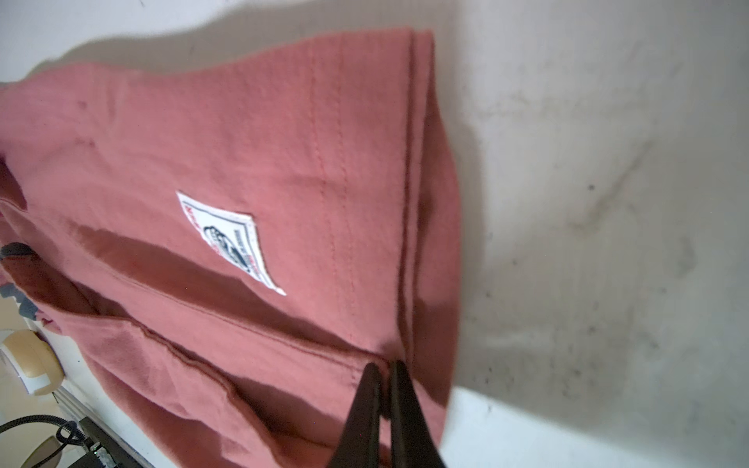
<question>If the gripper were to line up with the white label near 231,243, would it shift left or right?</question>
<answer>That's left.</answer>
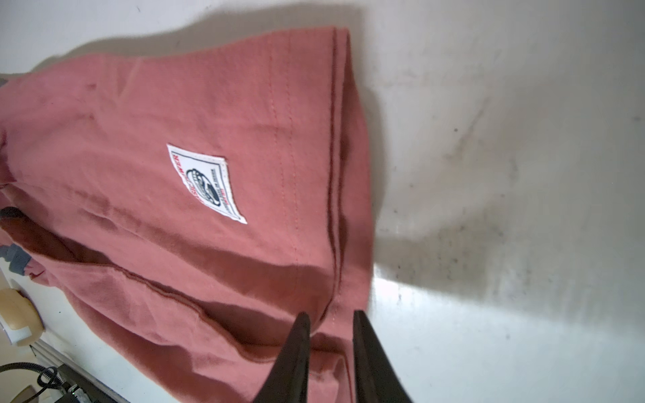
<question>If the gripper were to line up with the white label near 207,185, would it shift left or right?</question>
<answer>That's left.</answer>
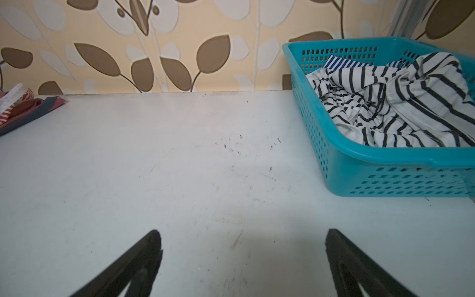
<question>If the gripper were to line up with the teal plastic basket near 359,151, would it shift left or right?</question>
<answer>That's right.</answer>
